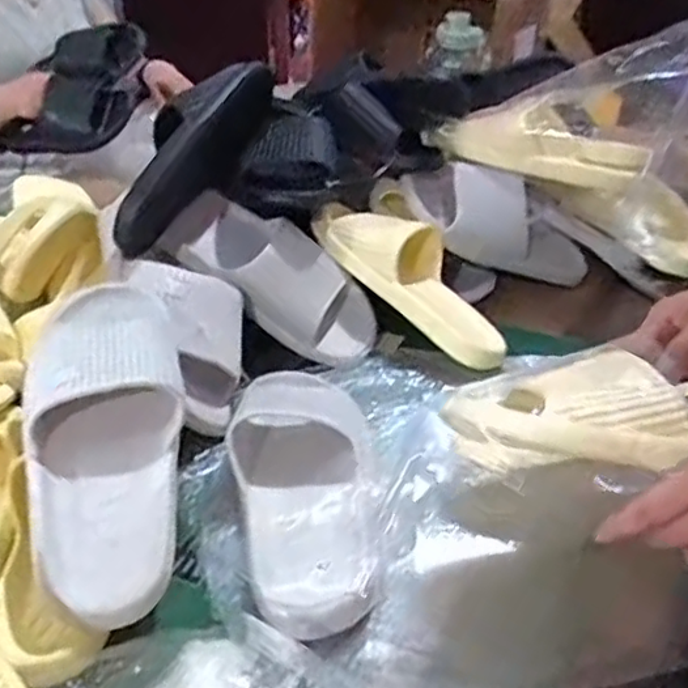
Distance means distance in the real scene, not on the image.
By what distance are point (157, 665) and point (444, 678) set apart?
7.20 inches

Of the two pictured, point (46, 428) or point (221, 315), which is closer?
point (46, 428)

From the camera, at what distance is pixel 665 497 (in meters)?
0.43

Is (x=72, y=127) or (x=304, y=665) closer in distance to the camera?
(x=304, y=665)

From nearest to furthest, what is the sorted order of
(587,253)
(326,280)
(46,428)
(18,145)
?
(46,428) → (326,280) → (587,253) → (18,145)

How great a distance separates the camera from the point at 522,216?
0.89 meters

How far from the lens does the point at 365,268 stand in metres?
0.80

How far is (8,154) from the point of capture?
1.42 metres

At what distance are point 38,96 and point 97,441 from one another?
2.930 ft

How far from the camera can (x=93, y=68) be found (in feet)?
3.97

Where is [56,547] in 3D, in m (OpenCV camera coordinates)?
(-0.186, 0.132, 0.511)

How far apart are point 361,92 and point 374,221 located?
15.4 centimetres

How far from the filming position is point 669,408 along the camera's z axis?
0.47 m

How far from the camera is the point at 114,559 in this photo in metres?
0.52

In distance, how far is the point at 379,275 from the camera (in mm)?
786

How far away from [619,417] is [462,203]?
45.5 cm

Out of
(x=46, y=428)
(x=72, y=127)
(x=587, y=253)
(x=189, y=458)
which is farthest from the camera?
(x=72, y=127)

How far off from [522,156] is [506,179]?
0.03m

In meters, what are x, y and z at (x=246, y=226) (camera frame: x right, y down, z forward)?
(-0.099, -0.119, 0.801)

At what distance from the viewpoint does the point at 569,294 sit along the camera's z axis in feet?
3.09

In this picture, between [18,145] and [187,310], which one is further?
[18,145]

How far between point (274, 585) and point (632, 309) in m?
0.60

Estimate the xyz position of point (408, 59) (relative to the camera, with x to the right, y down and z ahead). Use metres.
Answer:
(0.117, -0.513, 1.417)
